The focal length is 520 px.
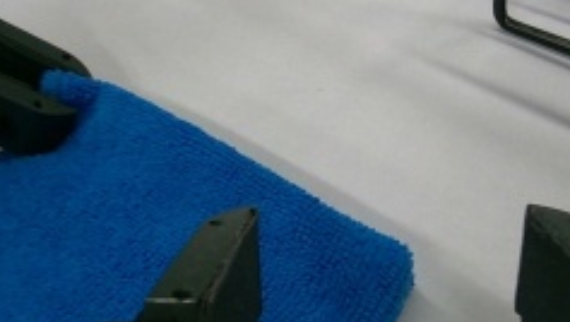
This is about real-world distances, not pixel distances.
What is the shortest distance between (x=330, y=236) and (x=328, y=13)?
113 mm

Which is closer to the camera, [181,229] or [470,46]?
[181,229]

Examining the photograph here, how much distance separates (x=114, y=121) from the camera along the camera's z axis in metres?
0.188

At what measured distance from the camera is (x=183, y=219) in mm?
157

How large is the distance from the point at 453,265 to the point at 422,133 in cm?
4.7

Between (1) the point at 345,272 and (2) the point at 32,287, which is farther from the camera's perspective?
(2) the point at 32,287

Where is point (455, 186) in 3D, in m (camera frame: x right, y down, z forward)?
(0.049, 0.007, 0.146)

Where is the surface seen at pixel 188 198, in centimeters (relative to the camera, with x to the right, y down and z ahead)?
(-2.8, 1.2, 16.2)

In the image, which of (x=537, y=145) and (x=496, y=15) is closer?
(x=537, y=145)

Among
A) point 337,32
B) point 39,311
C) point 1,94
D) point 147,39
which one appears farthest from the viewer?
point 147,39

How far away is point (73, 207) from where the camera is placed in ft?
0.562

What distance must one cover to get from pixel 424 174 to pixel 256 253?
0.075 meters

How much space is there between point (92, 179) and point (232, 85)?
0.194 feet

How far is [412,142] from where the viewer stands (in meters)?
0.160

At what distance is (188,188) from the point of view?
0.164 m

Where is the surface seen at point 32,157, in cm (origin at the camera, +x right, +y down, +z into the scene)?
(-8.5, -0.1, 19.0)

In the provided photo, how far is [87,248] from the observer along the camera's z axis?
15.8 cm

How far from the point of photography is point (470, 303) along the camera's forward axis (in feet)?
0.408

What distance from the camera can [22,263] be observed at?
0.161 m

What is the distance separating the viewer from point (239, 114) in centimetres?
18.9

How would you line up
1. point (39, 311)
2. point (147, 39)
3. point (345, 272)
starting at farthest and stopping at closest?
point (147, 39), point (39, 311), point (345, 272)

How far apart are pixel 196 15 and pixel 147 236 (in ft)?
0.371

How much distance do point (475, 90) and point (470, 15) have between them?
3.7cm
